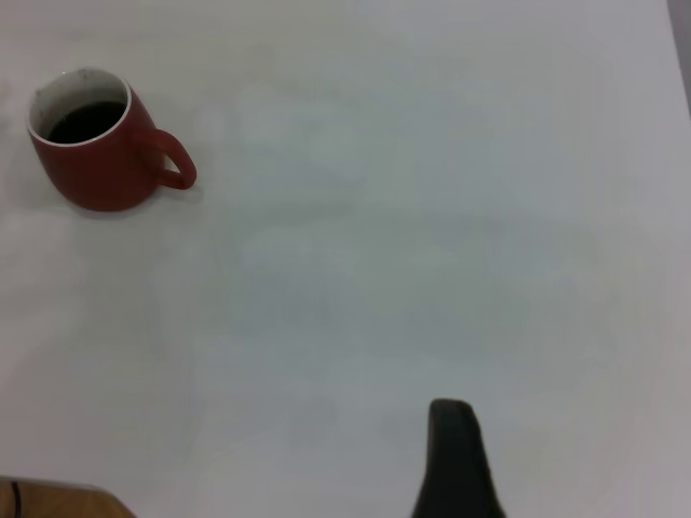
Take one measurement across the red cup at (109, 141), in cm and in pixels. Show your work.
Actual size: about 10.0 cm
Opposite edges: (57, 187), (146, 110)
Size in the image = sqrt((146 - 57)^2 + (187 - 110)^2) = 118 px
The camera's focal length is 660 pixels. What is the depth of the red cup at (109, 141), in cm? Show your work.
Depth = focal length * actual size / size in the image = 660 * 10.0 / 118 = 55.9 cm
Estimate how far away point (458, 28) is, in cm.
67.8
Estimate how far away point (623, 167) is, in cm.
59.3
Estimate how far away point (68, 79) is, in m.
0.529
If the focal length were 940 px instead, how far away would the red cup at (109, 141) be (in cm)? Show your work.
Depth = focal length * actual size / size in the image = 940 * 10.0 / 118 = 79.7 cm
